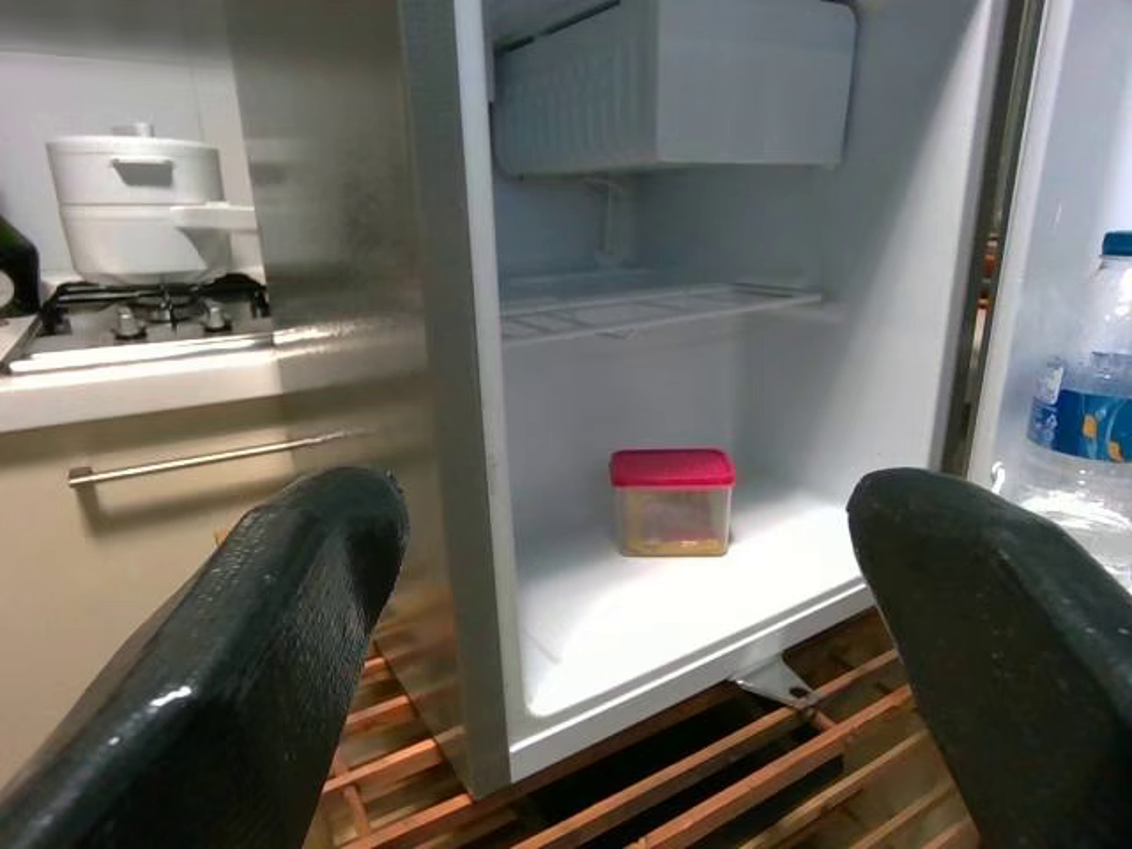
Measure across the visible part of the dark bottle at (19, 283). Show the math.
Real size: about 10.2 cm
Edges: (19, 234), (19, 313)
Apparent size = 313 - 234 = 79 px
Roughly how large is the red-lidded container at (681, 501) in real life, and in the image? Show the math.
Real size: about 8.4 cm
Edges: (616, 501), (729, 501)
Apparent size = 729 - 616 = 113 px
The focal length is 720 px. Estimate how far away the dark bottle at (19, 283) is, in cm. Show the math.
Distance = focal length * real size / apparent size = 720 * 10.2 / 79 = 93.0 cm
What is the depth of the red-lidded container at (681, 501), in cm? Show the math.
Distance = focal length * real size / apparent size = 720 * 8.4 / 113 = 53.5 cm
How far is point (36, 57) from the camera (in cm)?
95.5
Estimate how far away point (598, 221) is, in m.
0.73
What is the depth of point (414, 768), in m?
0.41
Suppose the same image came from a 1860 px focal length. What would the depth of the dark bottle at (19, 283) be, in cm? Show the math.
Distance = focal length * real size / apparent size = 1860 * 10.2 / 79 = 240.2 cm
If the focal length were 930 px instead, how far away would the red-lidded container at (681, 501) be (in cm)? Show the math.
Distance = focal length * real size / apparent size = 930 * 8.4 / 113 = 69.1 cm
